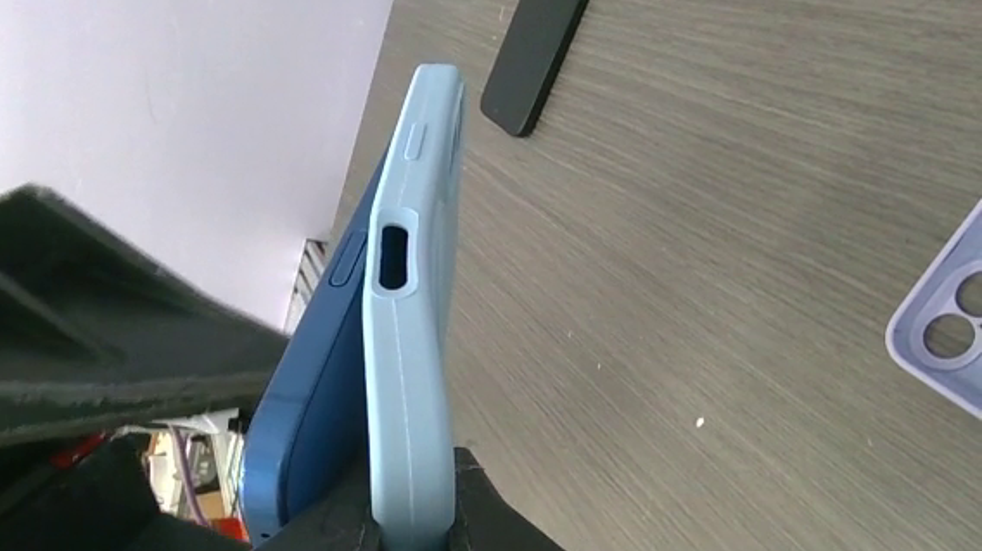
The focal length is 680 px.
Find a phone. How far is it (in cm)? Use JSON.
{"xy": [415, 216], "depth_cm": 12.2}
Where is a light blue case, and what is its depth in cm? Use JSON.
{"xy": [934, 334], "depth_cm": 24.4}
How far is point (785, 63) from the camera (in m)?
0.306
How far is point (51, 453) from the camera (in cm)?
19.7
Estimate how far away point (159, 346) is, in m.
0.136
